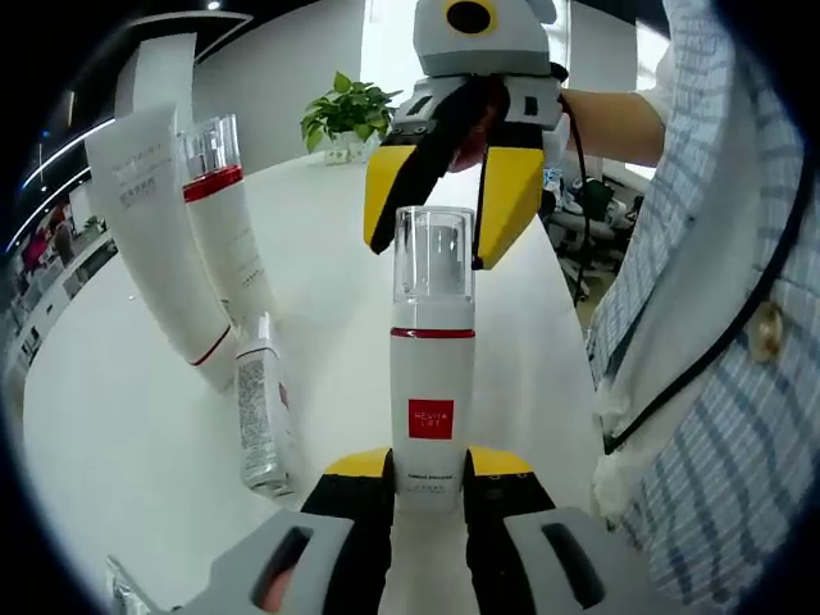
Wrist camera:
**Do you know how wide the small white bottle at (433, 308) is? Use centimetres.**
2.7 cm

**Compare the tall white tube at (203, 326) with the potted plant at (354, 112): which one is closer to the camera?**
the tall white tube

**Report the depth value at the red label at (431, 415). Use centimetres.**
8.6 cm

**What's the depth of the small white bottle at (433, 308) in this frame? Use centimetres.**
8.3 cm

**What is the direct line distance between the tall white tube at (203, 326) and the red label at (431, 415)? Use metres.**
0.136 m

